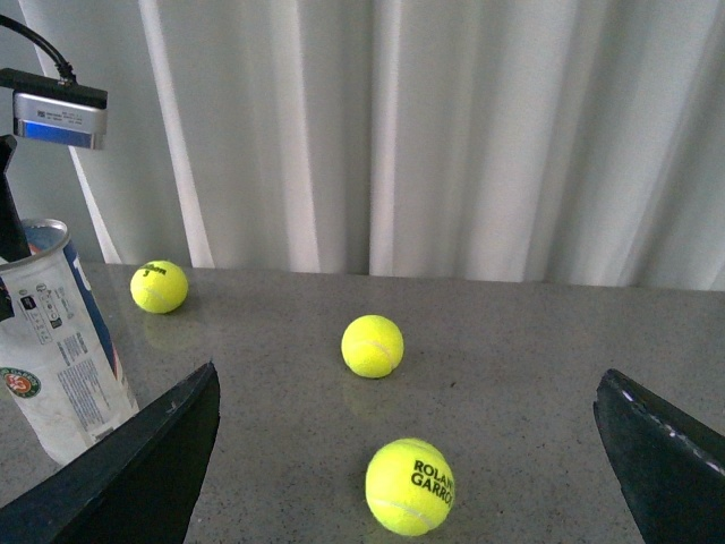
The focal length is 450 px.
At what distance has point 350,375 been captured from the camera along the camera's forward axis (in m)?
0.51

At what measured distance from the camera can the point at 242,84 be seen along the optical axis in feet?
1.91

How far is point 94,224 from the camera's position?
0.68 m

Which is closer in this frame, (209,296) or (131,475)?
(131,475)

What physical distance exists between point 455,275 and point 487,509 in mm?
418

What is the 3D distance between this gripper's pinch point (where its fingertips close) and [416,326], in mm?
495

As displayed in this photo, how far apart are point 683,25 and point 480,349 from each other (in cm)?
42.8

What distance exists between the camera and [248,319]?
602mm

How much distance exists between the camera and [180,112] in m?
0.57

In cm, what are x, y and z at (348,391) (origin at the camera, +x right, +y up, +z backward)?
(-1.6, -12.2, -48.3)

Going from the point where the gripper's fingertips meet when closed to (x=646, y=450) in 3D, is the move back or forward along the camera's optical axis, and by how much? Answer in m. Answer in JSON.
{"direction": "back", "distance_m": 0.017}

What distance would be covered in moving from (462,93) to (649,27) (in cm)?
21.9

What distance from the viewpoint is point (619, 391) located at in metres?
0.09

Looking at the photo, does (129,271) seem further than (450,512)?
Yes

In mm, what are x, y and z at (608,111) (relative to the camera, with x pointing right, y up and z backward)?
(320, 216, -582)

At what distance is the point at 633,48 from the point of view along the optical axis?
535 millimetres

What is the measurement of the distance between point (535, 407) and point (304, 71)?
0.46m

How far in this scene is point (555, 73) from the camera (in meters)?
0.53

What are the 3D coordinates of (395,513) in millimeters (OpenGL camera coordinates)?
(23, -168, -318)

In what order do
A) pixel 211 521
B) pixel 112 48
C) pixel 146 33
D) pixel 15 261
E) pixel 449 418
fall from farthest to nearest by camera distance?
pixel 112 48, pixel 146 33, pixel 449 418, pixel 211 521, pixel 15 261

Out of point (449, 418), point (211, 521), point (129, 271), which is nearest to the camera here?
point (211, 521)

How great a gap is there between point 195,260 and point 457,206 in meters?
0.42

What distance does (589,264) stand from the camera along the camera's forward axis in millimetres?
689

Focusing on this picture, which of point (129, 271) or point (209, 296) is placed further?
point (129, 271)

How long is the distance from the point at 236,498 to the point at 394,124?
0.45m

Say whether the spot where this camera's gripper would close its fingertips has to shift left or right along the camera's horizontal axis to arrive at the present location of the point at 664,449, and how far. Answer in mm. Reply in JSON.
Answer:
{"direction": "right", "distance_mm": 46}

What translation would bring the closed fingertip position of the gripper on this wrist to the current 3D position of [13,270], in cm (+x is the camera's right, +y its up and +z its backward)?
(-22.6, 2.7, -17.8)
